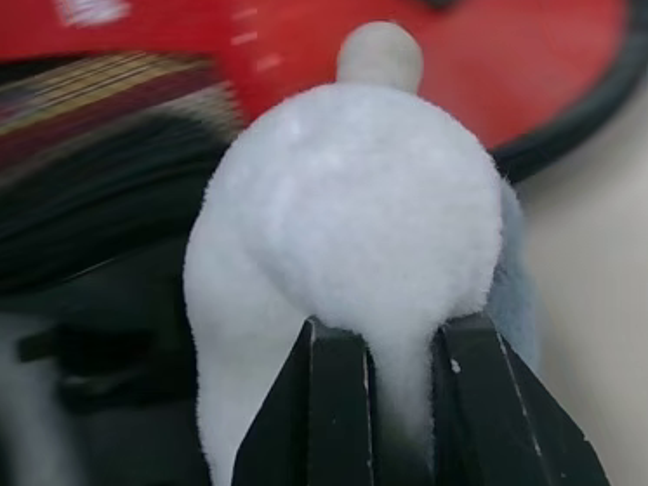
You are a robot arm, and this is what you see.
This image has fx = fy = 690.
Q1. Quick one: depth of the surface at (454, 143)? Report lengths in cm. Digits only.
A1. 9.6

Q2. Depth to the surface at (363, 101), please. Report lengths in cm. Digits only.
A2. 9.9

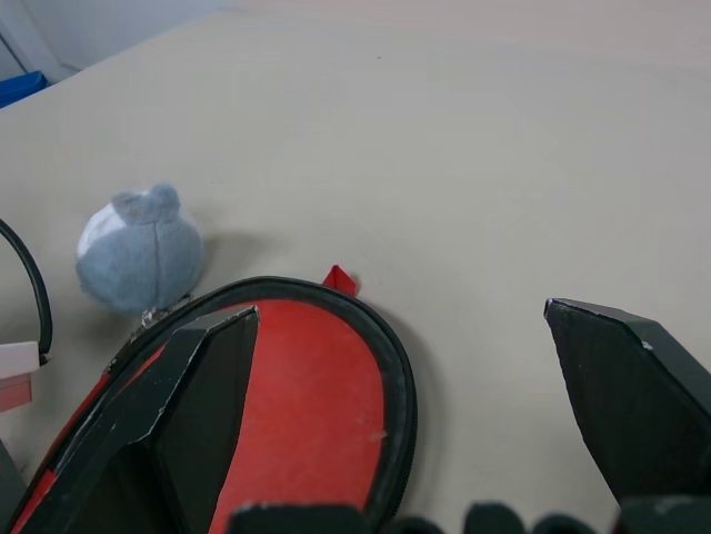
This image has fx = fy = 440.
Q3. Quick one: depth of the surface at (409, 316)? Report lengths in cm. Digits only.
A3. 26.7

Q4. Depth to the surface at (191, 267), please. Report lengths in cm. Digits only.
A4. 30.7

